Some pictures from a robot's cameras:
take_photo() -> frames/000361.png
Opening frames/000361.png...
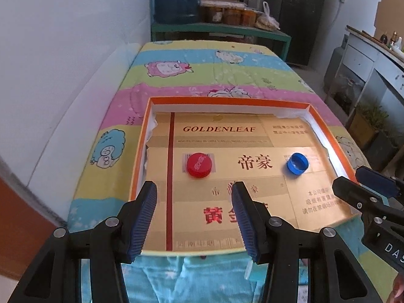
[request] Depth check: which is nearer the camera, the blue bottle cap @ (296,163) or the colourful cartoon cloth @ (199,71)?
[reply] The nearer one is the blue bottle cap.
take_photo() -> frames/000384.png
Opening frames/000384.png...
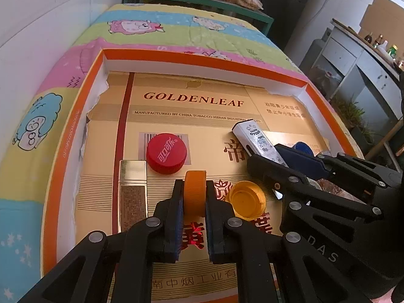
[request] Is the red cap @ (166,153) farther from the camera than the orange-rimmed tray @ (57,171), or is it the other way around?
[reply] The red cap is further.
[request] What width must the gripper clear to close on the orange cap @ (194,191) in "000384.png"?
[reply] Close to 13 mm.
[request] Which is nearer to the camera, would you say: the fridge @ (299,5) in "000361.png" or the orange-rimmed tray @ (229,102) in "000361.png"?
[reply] The closer one is the orange-rimmed tray.
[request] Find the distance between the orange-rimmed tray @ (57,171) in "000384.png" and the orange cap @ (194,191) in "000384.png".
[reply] 85 mm
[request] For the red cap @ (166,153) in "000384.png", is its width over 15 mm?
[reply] yes
